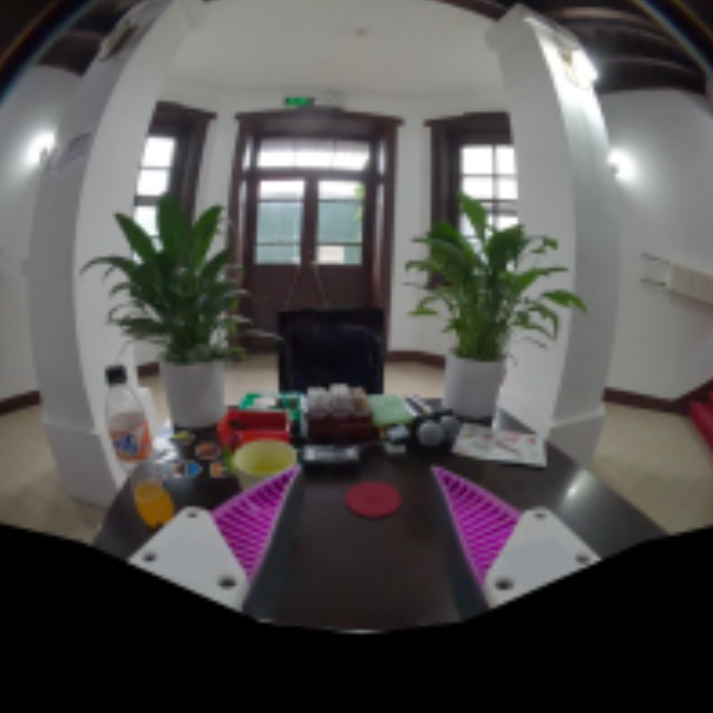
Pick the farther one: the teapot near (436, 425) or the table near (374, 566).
teapot
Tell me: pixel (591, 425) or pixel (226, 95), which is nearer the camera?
pixel (591, 425)
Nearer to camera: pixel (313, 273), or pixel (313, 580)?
pixel (313, 580)
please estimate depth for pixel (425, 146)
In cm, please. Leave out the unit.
304
